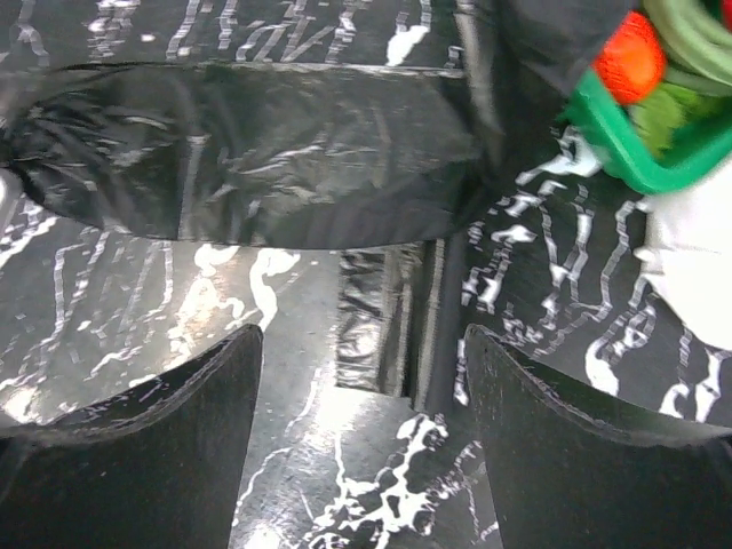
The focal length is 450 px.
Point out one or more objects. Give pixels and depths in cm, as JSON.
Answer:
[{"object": "wider sheet", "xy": [252, 149], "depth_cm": 29.2}, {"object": "bag", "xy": [383, 320], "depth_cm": 29.2}]

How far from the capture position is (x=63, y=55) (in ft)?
0.99

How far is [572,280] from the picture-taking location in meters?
0.28

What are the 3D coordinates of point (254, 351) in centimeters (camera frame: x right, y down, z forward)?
(-3.7, 2.3, 14.2)

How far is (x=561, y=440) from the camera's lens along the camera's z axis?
7.9cm

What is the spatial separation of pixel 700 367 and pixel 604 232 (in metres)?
0.10

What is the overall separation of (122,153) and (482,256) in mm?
250

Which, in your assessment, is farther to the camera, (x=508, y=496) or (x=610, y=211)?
(x=610, y=211)

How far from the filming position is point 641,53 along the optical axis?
0.696 feet

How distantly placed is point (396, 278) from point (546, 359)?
0.354ft

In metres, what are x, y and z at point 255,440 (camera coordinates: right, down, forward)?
(-0.080, 0.112, 0.310)

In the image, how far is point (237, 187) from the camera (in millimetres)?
295

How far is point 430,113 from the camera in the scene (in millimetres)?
277

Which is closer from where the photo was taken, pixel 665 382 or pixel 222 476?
pixel 222 476

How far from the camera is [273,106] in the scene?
28.8 cm

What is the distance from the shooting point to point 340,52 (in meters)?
0.28

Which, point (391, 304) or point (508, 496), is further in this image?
point (391, 304)

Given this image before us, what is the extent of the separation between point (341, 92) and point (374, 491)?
0.867ft
